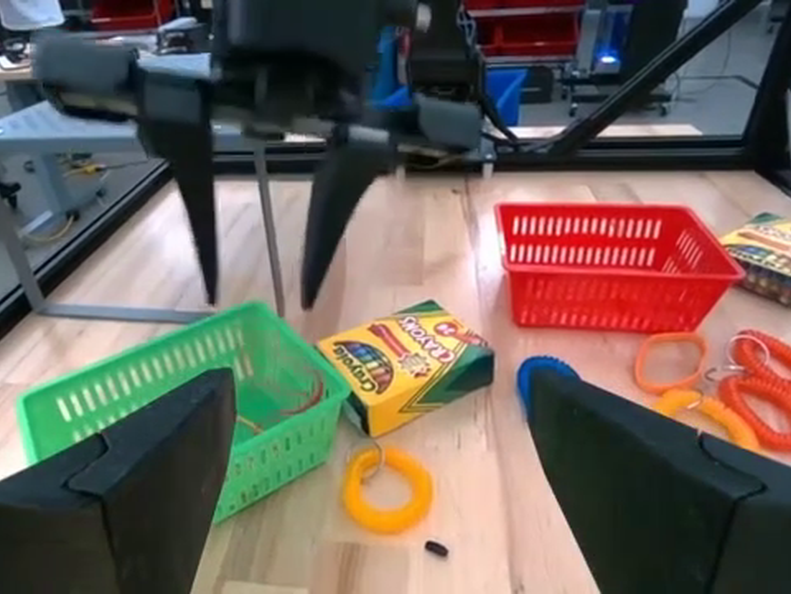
<question>Please say if the red tray at column 650, row 286 is on the left or right of the tool. Tell me briefly.</question>
<answer>The red tray at column 650, row 286? right.</answer>
<question>How far is it from the fingertips to the yellow crayon box at column 411, row 360 in cm? A rough figure will do. Tell me briefly.</question>
<answer>23 cm from the fingertips.</answer>
<question>How far must the arm move sideways so the gripper is aligned with the green tray at column 243, row 339 in cm? A rough figure will do. Tell me briefly.</question>
<answer>It's 7 cm left.</answer>
<question>Project the fingertip-to-red tray at column 650, row 286 vector onto the approach axis: how long is it in cm? A rough figure will do. Tell me briefly.</question>
<answer>Roughly 24 cm ahead of the tips.</answer>
